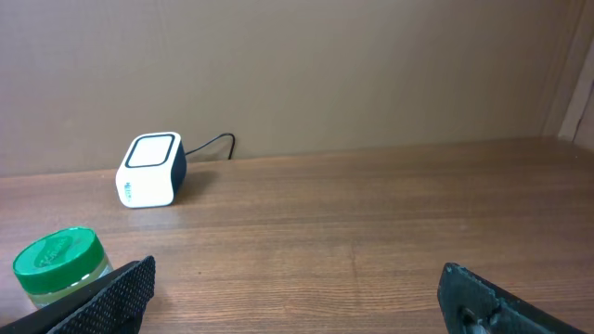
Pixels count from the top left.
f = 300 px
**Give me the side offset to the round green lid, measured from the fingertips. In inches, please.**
For the round green lid: 8.1 inches to the left.

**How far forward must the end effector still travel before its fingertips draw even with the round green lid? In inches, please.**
Something like 5.3 inches.

